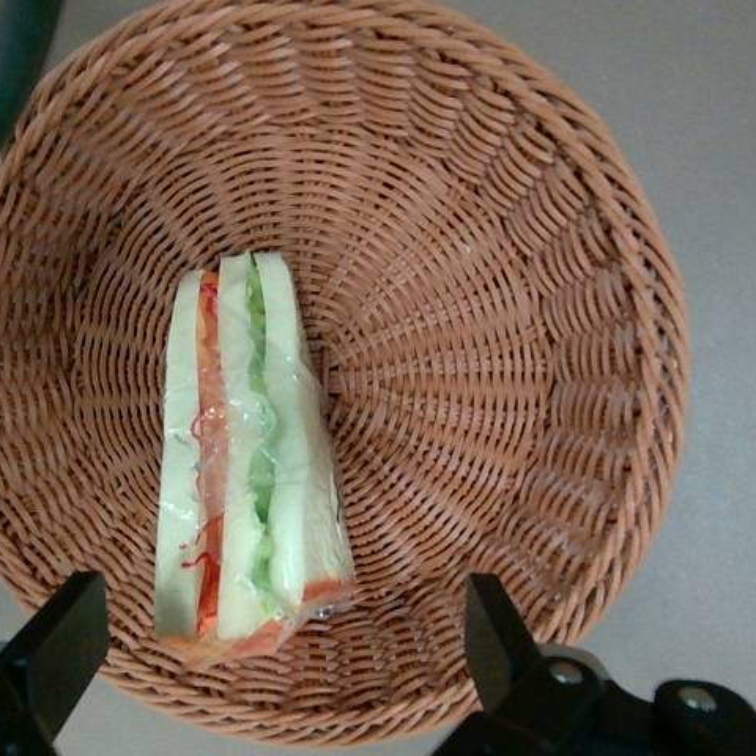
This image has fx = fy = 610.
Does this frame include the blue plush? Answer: No
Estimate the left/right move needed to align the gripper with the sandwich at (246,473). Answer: It comes to 1.6 cm left.
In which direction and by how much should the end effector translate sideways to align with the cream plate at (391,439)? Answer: I can't find the cream plate in this picture.
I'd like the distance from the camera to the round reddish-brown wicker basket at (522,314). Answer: Its depth is about 25.7 cm.
